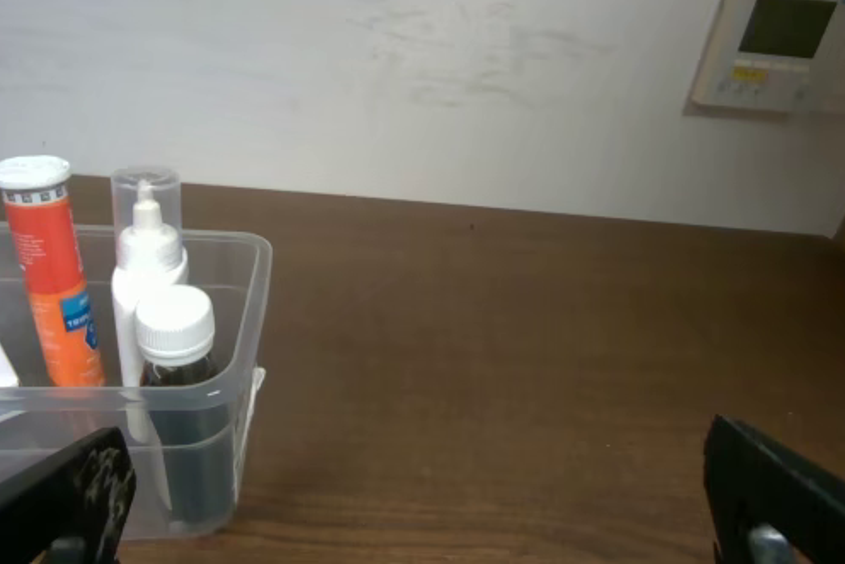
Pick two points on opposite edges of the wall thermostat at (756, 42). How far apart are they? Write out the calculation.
Physical size ≈ 13.7 cm
Edges: (709, 38), (841, 50)
Apparent size = √((841 − 709)² + (50 − 38)²) = 133 px
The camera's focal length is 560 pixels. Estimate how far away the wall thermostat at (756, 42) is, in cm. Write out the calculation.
Distance from the camera = focal length × physical size / apparent size = 560 × 13.7 / 133 = 57.7 cm
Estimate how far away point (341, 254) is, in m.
0.503
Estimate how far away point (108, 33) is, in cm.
53.9
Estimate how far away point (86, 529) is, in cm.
7.9
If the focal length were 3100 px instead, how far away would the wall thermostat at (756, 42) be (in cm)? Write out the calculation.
Distance from the camera = focal length × physical size / apparent size = 3100 × 13.7 / 133 = 319.3 cm
